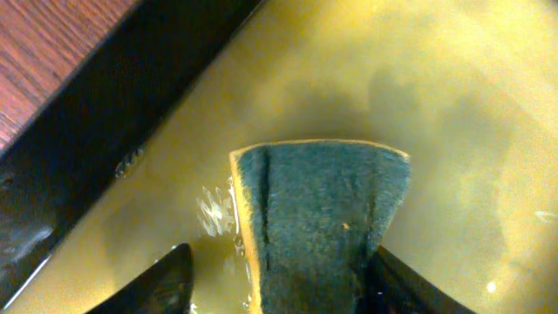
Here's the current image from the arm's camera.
the sponge at pixel 320,187 horizontal side vs hand:
right
Tool tip up/down in camera frame to the sponge at pixel 320,187:
up
